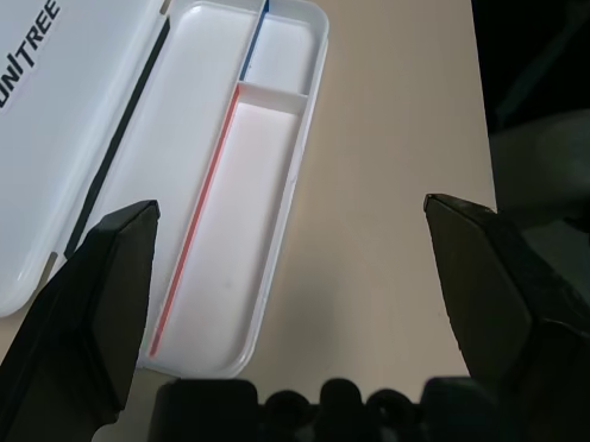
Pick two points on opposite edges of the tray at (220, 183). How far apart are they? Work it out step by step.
True size ~ 8.5 cm
Edges: (114, 158), (291, 201)
Size in pixels = sqrt((291 - 114)**2 + (201 - 158)**2) = 182 px
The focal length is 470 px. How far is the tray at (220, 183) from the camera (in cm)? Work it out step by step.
Depth = focal length * true size / size in pixels = 470 * 8.5 / 182 = 22.0 cm
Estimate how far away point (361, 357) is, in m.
0.194
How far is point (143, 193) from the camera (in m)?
0.214
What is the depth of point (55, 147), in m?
0.197
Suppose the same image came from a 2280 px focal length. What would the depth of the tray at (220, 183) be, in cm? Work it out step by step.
Depth = focal length * true size / size in pixels = 2280 * 8.5 / 182 = 106.5 cm
